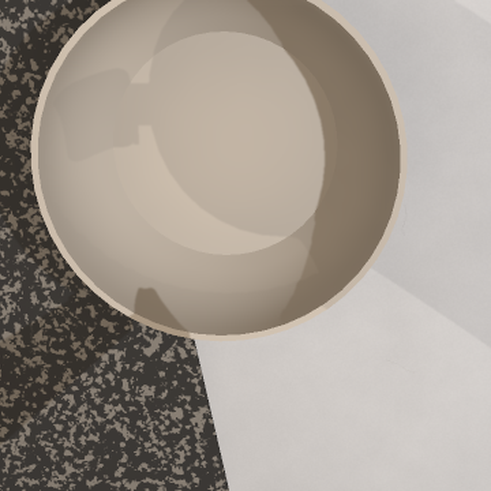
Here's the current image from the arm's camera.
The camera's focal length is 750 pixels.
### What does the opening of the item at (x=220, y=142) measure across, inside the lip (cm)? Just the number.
10.1

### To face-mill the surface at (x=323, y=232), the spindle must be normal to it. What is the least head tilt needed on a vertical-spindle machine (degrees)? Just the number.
53

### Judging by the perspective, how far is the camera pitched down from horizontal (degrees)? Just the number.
73

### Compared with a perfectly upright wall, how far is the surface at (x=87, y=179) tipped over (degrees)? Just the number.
33

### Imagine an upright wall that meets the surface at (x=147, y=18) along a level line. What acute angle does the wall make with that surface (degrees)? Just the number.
28

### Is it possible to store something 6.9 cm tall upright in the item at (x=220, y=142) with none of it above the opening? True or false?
False.

